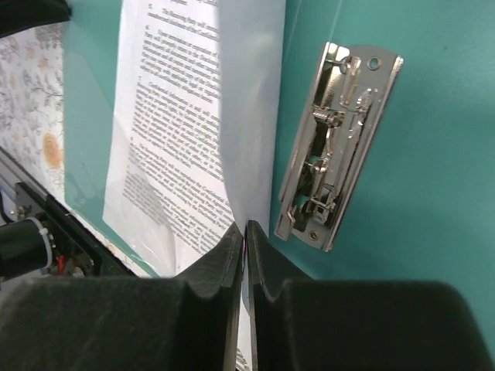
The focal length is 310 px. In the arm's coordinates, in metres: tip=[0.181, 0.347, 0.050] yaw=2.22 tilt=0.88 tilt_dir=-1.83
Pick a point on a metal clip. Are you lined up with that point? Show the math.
Metal clip: at (354, 77)
Spot straight below the gripper: (274, 214)
Offset right in the image ≈ 0.038 m
Offset up in the image ≈ 0.070 m
Image right, in the arm's axes = (cos(yaw), sin(yaw)) = (cos(2.22), sin(2.22)) = (-0.605, 0.797)
Image up, in the arm's axes = (-sin(yaw), cos(yaw)) = (-0.797, -0.605)
Move = offset right × image right + offset up × image up = 0.038 × (-0.605, 0.797) + 0.070 × (-0.797, -0.605) = (-0.079, -0.012) m
Target = tip + move = (0.181, 0.347) + (-0.079, -0.012) = (0.102, 0.335) m
Distance to move = √((-0.079)² + (-0.012)²) = 0.080 m
Lined up (within 0.02 m)? 0.080 ≥ 0.02, so no
